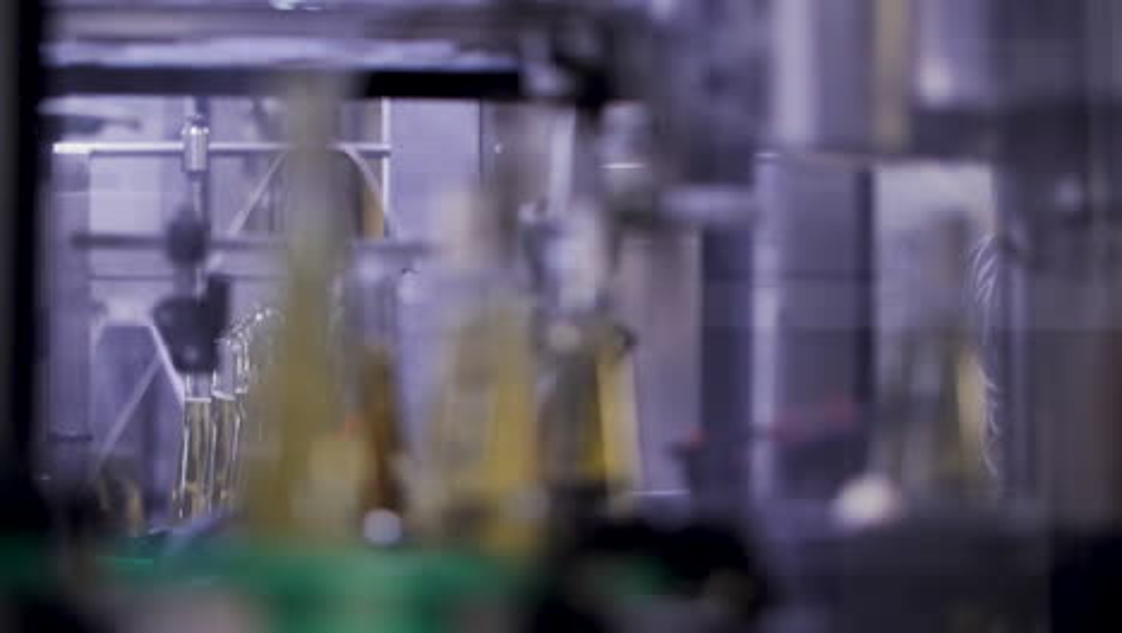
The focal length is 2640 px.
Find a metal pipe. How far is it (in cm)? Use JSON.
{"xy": [228, 243], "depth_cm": 435.1}
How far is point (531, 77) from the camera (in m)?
4.323
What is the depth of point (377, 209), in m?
4.292
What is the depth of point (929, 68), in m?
4.377
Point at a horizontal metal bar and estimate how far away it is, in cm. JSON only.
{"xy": [286, 77], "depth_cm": 428.3}
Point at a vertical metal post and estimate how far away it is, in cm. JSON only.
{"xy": [821, 322], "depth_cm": 441.9}
